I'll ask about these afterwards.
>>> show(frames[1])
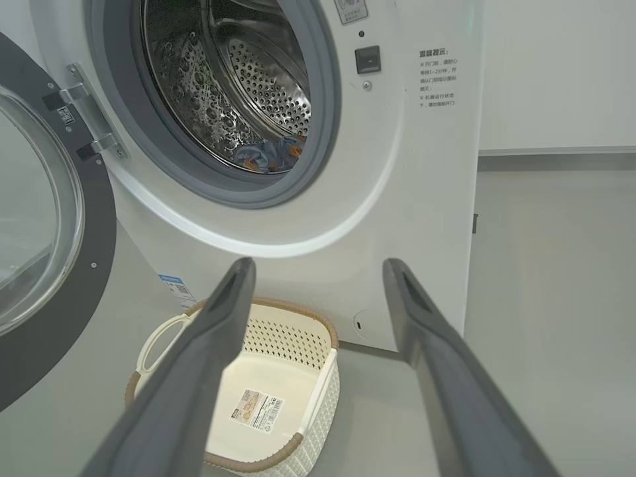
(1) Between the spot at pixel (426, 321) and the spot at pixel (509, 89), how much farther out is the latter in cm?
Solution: ~76.2 centimetres
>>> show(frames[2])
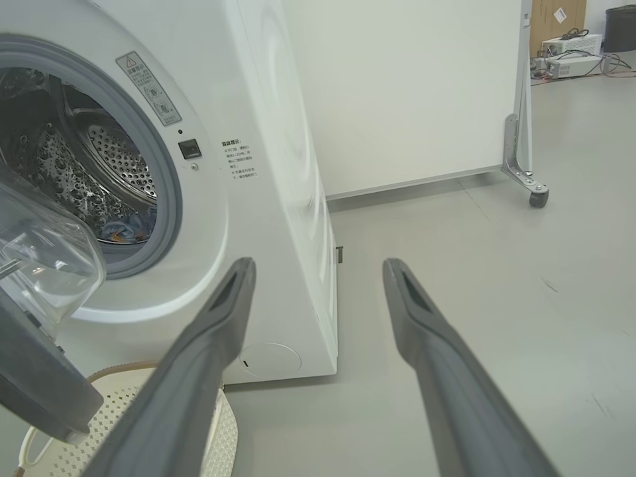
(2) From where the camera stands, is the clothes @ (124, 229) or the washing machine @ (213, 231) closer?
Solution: the washing machine
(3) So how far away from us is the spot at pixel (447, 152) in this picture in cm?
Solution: ~104.9 centimetres
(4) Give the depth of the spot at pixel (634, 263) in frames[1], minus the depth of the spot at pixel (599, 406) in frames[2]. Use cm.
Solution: 15.4 centimetres
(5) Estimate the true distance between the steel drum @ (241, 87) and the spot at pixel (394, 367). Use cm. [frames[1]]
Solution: ~60.3 centimetres
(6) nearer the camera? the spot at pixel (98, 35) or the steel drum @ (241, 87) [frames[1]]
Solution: the spot at pixel (98, 35)
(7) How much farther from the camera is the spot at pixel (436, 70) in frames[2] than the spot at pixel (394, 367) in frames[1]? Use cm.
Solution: 42.8 centimetres
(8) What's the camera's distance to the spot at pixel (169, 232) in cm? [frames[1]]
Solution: ~54.0 centimetres
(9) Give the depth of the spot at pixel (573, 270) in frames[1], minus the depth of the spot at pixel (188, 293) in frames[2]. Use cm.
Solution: 11.7 centimetres
